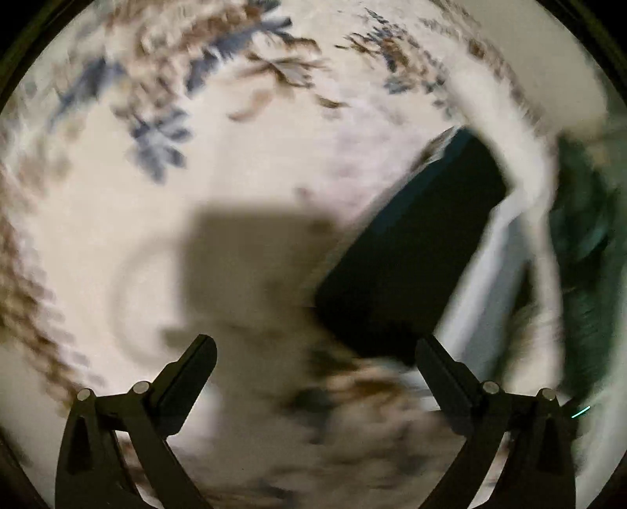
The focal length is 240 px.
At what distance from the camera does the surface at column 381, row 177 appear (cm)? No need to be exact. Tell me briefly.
The range from the camera to the surface at column 381, row 177 is 23cm.
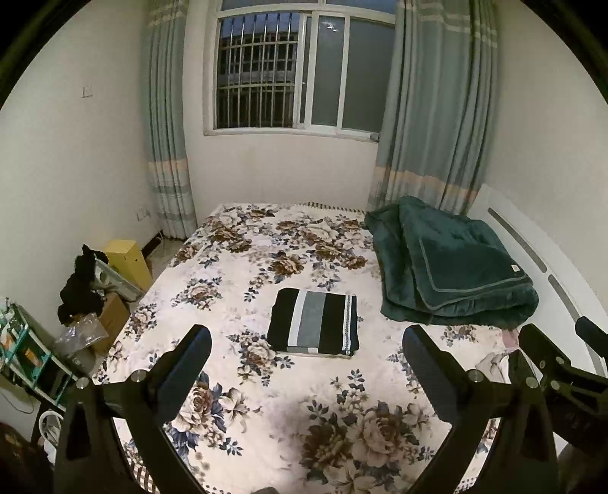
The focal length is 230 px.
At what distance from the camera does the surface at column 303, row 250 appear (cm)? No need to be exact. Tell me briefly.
The range from the camera to the surface at column 303, row 250 is 114cm.
